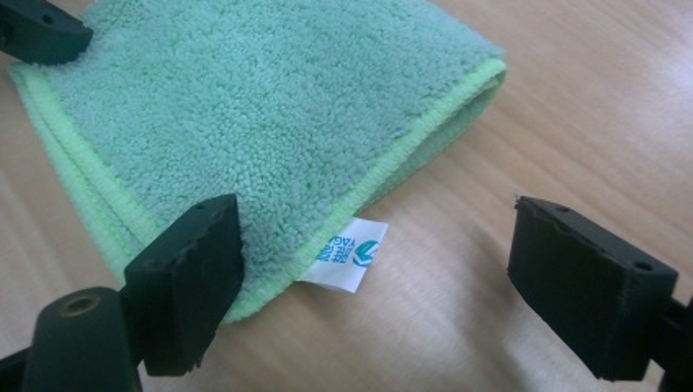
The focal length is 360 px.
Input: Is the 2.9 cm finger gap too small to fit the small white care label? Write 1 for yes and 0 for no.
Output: 0
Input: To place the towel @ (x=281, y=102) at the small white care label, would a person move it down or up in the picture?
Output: down
